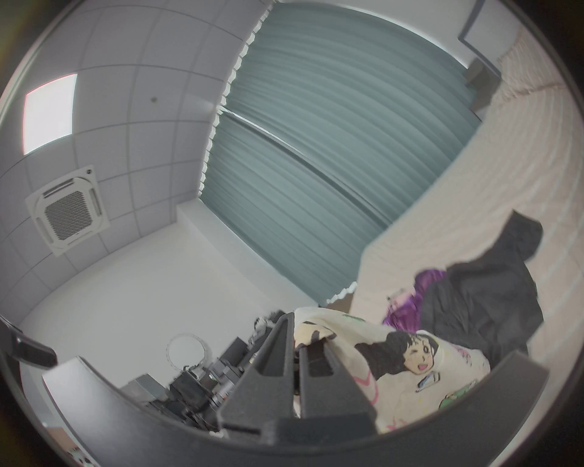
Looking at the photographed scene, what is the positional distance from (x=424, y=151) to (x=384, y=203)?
0.584 m

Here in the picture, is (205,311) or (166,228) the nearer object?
(205,311)

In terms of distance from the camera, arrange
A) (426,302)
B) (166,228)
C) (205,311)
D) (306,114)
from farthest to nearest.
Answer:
(166,228)
(205,311)
(306,114)
(426,302)

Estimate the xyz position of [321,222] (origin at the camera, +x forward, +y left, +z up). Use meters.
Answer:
(1.734, -0.335, 0.129)

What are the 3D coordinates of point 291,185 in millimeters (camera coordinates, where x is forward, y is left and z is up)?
(1706, -3, 537)

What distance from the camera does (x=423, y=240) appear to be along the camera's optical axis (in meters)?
0.627

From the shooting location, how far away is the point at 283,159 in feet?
5.302

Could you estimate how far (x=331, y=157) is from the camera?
54.22 inches

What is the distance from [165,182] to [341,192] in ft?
7.675

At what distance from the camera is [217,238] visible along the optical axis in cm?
226.5

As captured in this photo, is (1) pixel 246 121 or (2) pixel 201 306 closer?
(1) pixel 246 121

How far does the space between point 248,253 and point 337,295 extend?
1443 millimetres

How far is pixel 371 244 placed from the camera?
1257 mm

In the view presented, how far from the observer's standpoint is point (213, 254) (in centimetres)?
223.7

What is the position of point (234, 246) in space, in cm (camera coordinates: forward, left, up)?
(230.7, 87.4, -19.7)

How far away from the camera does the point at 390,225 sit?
4.418 feet

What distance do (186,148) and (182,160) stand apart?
183 mm

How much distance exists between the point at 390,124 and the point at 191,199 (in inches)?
119.26

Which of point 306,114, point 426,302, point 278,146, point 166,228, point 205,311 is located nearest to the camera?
point 426,302

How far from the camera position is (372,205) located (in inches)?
53.80

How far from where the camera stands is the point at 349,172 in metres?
1.363

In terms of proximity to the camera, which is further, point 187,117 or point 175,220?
point 175,220

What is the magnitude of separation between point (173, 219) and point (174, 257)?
30.46 inches
